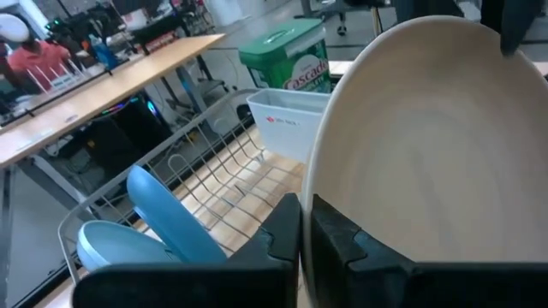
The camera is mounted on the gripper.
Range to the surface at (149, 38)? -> It's roughly 266.7 cm from the lens.
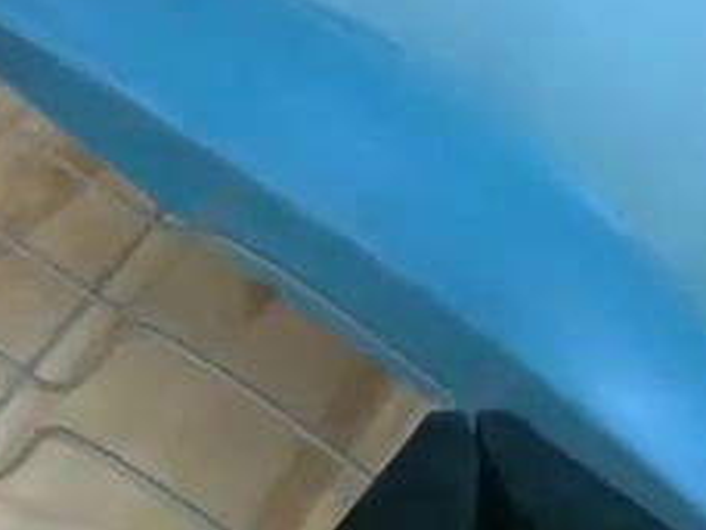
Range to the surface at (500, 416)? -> It's roughly 10.4 cm from the lens.
